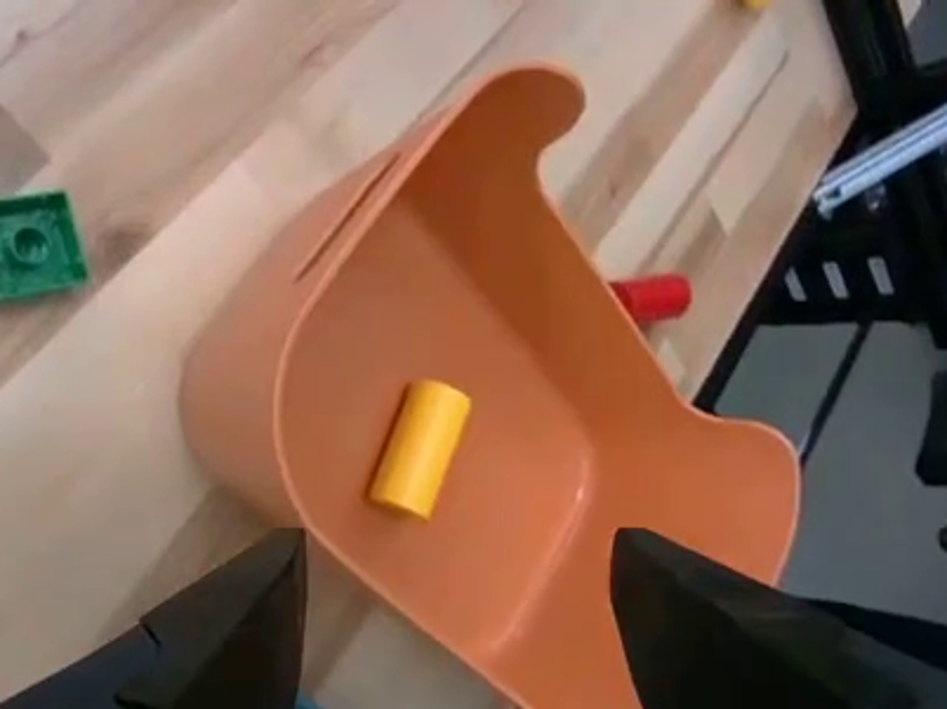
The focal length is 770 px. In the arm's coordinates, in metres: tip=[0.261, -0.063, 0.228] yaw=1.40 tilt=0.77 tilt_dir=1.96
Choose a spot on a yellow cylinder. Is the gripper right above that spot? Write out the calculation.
Yellow cylinder: pixel (420, 444)
Going straight down, the gripper lands at: (30, 497)
Gap right in the image ≈ 0.157 m
Gap up in the image ≈ 0.021 m
Image right, in the arm's axes = (cos(yaw), sin(yaw)) = (cos(1.40), sin(1.40)) = (0.170, 0.985)
Image up, in the arm's axes = (-sin(yaw), cos(yaw)) = (-0.985, 0.170)
Move = gap right * image right + gap up * image up = 0.157 * (0.170, 0.985) + 0.021 * (-0.985, 0.170) = (0.006, 0.158) m
Goal = tip + move = (0.261, -0.063) + (0.006, 0.158) = (0.267, 0.095) m
Length of the move = sqrt(0.006^2 + 0.158^2) = 0.158 m
Lined up (within 0.02 m)? 0.158 >= 0.02, so no
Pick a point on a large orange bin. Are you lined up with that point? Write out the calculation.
Large orange bin: pixel (493, 425)
Going straight down, the gripper lands at: (30, 497)
Gap right in the image ≈ 0.228 m
Gap up in the image ≈ 0.031 m
Image right, in the arm's axes = (cos(yaw), sin(yaw)) = (cos(1.40), sin(1.40)) = (0.170, 0.985)
Image up, in the arm's axes = (-sin(yaw), cos(yaw)) = (-0.985, 0.170)
Move = gap right * image right + gap up * image up = 0.228 * (0.170, 0.985) + 0.031 * (-0.985, 0.170) = (0.008, 0.230) m
Goal = tip + move = (0.261, -0.063) + (0.008, 0.230) = (0.269, 0.167) m
Length of the move = sqrt(0.008^2 + 0.230^2) = 0.230 m
Lined up (within 0.02 m)? 0.230 >= 0.02, so no
